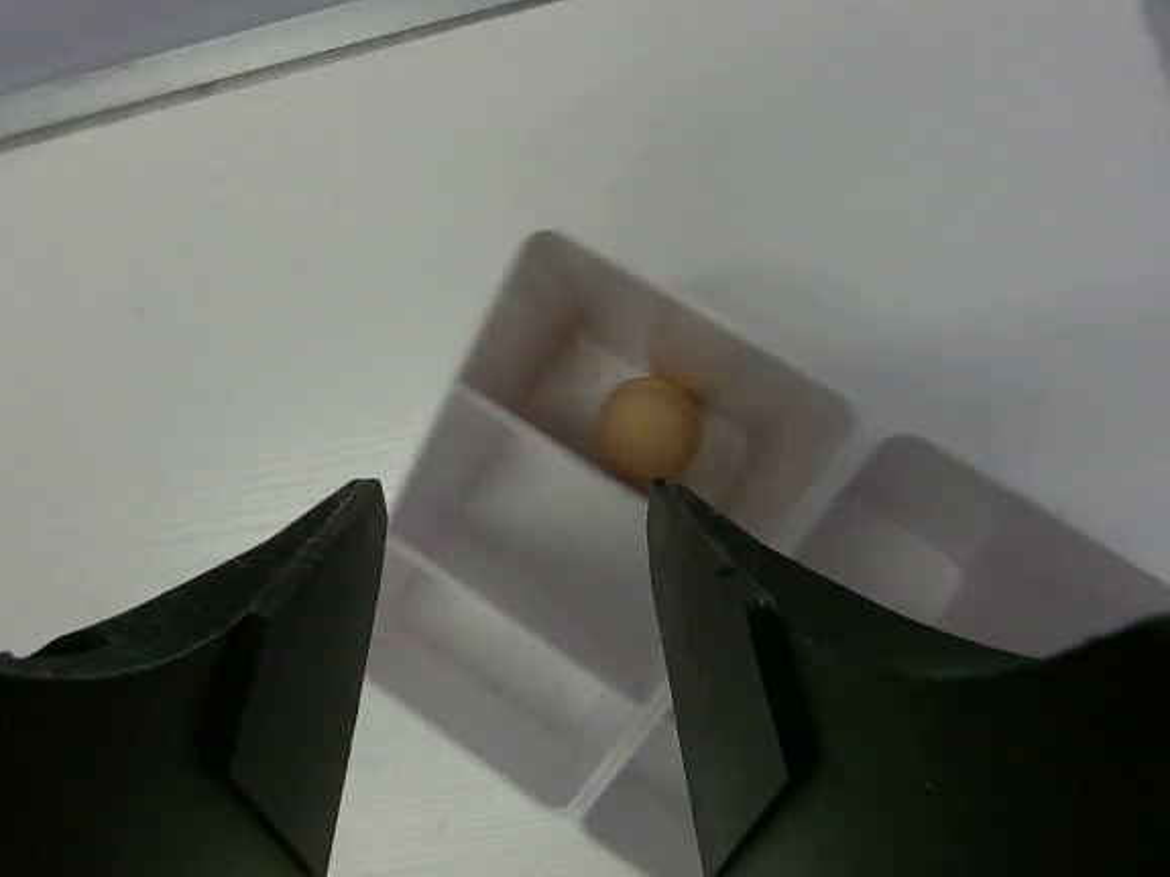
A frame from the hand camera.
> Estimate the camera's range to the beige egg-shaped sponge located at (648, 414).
Depth: 27.8 cm.
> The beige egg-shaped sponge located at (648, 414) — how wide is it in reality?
That'd be about 3.4 cm.
